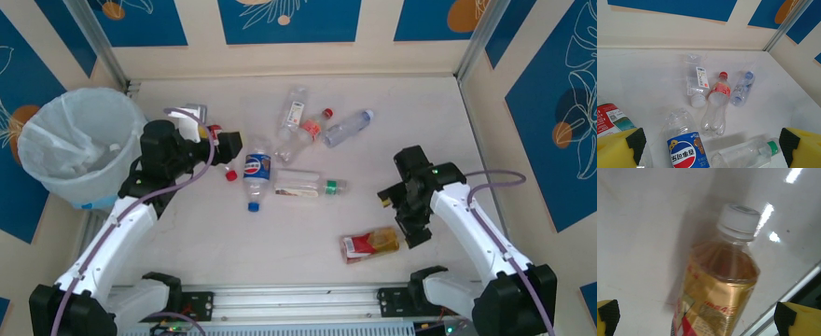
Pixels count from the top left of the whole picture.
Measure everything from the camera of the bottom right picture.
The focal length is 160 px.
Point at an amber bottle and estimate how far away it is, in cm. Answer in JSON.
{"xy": [718, 292], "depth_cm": 12.2}
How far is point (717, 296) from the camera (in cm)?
12.4
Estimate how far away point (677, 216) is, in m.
0.160
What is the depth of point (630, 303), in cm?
23.3
